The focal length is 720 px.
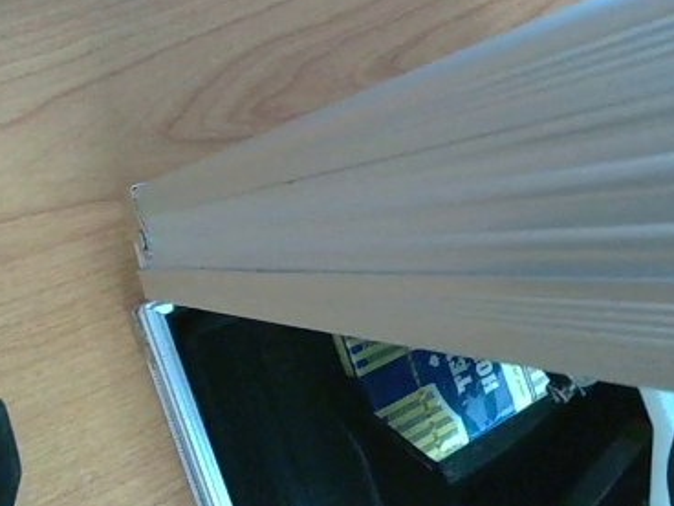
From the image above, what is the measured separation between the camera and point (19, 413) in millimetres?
217

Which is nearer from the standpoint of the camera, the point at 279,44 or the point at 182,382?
the point at 182,382

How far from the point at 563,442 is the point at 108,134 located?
0.17 m

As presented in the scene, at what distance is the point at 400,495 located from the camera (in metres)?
0.19

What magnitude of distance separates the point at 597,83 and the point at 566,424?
0.423ft

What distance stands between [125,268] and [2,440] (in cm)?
14.4

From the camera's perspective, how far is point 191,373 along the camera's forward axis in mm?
221

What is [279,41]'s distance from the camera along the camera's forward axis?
0.887 feet

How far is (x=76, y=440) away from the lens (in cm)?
22.4

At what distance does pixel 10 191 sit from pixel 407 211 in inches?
6.56

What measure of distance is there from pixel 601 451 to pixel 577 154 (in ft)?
0.38

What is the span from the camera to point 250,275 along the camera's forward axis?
0.14 metres

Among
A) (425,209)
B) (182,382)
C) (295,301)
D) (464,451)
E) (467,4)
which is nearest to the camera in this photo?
(425,209)

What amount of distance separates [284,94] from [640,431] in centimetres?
16.8

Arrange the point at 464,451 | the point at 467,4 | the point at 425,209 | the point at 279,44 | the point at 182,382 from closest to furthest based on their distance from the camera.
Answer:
the point at 425,209
the point at 182,382
the point at 464,451
the point at 279,44
the point at 467,4

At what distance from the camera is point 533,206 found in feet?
0.27

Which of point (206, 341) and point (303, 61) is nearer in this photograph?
point (206, 341)

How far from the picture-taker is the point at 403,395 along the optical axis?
0.794 ft

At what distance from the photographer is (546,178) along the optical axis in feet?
0.26

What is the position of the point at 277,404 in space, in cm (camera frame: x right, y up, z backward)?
(-1.9, -4.8, -23.8)

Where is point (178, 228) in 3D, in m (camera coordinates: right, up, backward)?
(-0.037, 0.006, -0.168)

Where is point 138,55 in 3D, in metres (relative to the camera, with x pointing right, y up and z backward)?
(-0.069, 0.069, -0.245)
